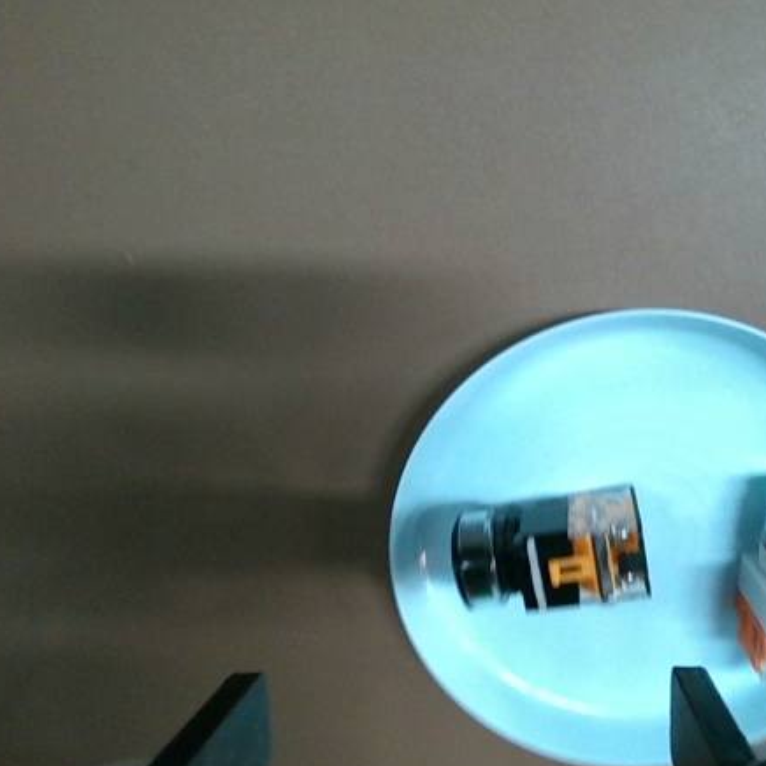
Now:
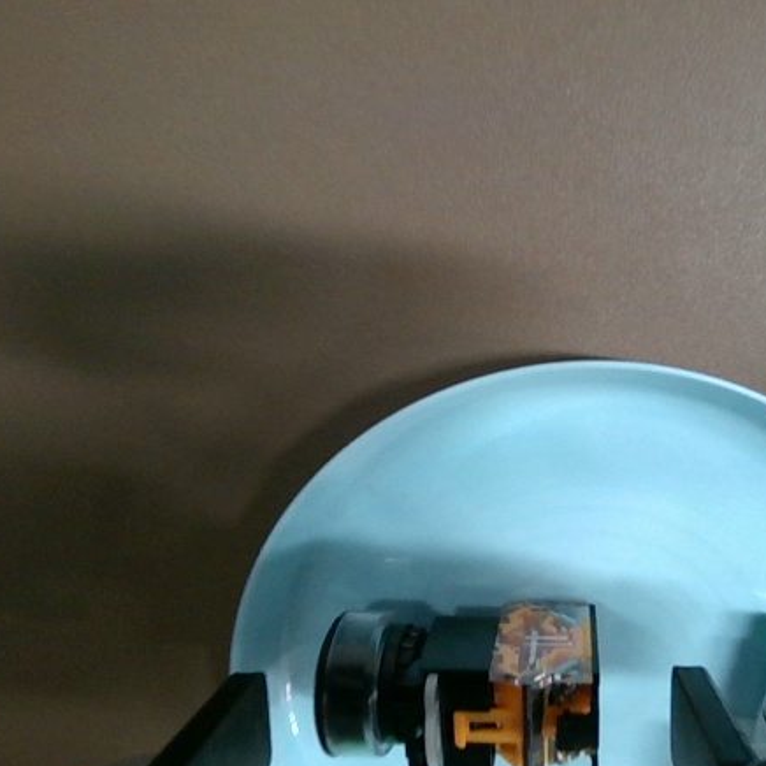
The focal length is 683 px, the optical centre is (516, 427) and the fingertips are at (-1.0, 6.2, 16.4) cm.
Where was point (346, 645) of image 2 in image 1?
[468, 534]
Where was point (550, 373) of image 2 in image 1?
[578, 326]
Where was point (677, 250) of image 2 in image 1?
[653, 227]
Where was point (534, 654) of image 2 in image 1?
[596, 518]
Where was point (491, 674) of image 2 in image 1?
[569, 534]
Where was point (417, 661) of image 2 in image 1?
[518, 533]
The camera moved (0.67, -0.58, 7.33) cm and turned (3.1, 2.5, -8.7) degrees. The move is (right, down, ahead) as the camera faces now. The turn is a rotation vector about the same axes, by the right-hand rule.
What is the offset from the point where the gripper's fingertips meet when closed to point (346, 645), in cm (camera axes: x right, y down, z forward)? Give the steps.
Same point in image 1: (468, 534)
Lens distortion: small
Corrected for the turn = (468, 534) rotated by (-3.1, -2.5, 8.7) degrees = (419, 562)
Disparity in y = 562 - 645 = -83 px
Pixels from centre = 562 - 427 = 135 px
Depth = (focal length · move down - pixels from centre · move ahead) / disparity = (683 · (-0.58) - 135 · 7.33) / (-83) = (-396.14 - 989.55) / (-83) = -1385.69 / (-83) = 16.7 cm
Right of the camera = (x - centre x) · depth / focal length = (346 - 516) · 16.7 / 683 = -4.2 cm
Down from the camera = (y - centre y) · depth / focal length = (645 - 427) · 16.7 / 683 = 5.3 cm
From the fingertips = (right, down, depth) - fingertips = (-4.2, 5.3, 16.7) - (-1.0, 6.2, 16.4) = (-3.2, -0.9, 0.3) cm
Between the fingers? maybe
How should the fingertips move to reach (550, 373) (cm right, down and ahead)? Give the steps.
Same point in image 1: (578, 326)
Lens distortion: small
Corrected for the turn = (578, 326) rotated by (-3.1, -2.5, 8.7) degrees = (559, 372)
Disparity in x = 559 - 550 = 9 px, too small to triangulate
Depth ≈ 15.5 cm
Right of the camera = (x - centre x) · depth / focal length = (550 - 516) · 15.5 / 683 = 0.8 cm
Down from the camera = (y - centre y) · depth / focal length = (373 - 427) · 15.5 / 683 = -1.2 cm
From the fingertips = (right, down, depth) - fingertips = (0.8, -1.2, 15.5) - (-1.0, 6.2, 16.4) = (1.8, -7.4, -0.9) cm
Between the fingers? no
